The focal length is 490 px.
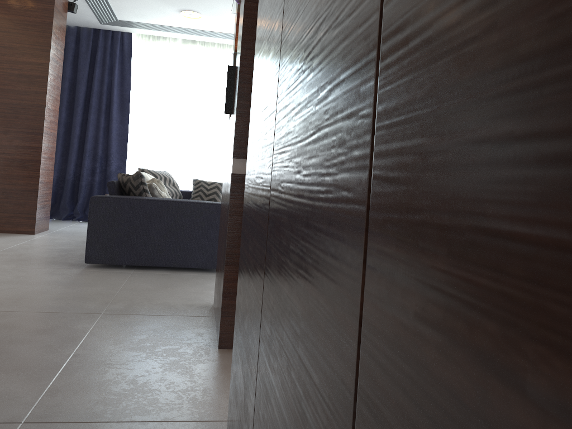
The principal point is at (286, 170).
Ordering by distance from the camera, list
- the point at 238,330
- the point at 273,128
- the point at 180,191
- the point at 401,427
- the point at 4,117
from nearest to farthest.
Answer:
the point at 401,427, the point at 273,128, the point at 238,330, the point at 4,117, the point at 180,191

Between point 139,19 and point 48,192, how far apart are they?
7.67 ft

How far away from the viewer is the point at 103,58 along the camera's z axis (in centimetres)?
658

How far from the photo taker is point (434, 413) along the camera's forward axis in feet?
0.77

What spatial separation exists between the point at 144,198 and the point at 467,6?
3.43 metres

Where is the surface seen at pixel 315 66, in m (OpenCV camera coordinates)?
(0.03, -0.12, 0.56)

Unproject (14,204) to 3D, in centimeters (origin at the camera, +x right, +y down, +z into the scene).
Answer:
(-267, 33, 484)

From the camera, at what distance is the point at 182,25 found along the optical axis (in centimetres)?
615

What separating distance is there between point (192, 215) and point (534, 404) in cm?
344

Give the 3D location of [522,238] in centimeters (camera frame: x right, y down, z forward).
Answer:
(9, 2, 18)

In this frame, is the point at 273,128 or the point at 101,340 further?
the point at 101,340

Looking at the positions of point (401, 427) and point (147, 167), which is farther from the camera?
point (147, 167)

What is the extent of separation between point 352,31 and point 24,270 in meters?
3.35

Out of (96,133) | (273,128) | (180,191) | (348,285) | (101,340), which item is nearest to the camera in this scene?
(348,285)

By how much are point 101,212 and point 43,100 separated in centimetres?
212

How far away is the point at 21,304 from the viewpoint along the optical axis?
239 centimetres

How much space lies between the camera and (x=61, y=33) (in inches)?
206

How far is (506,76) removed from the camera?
198 mm

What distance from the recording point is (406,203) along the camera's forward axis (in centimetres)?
28

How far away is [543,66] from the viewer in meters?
0.18

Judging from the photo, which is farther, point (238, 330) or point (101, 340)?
point (101, 340)

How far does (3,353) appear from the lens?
1749mm

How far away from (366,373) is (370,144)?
6.2 inches
